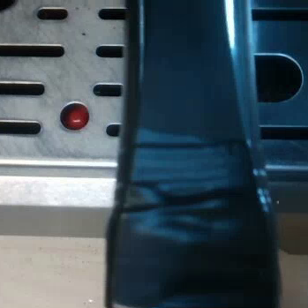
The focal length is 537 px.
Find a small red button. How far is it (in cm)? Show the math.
Pixel: (74, 116)
Edges: (61, 116), (88, 116)
Span in the image = 88 - 61 = 27 px
True span ≈ 1.0 cm
Depth = focal length × true span / span in the image = 537 × 1.0 / 27 = 19.9 cm
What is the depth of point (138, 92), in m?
0.10
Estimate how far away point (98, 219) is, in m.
0.22
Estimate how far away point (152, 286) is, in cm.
9.1
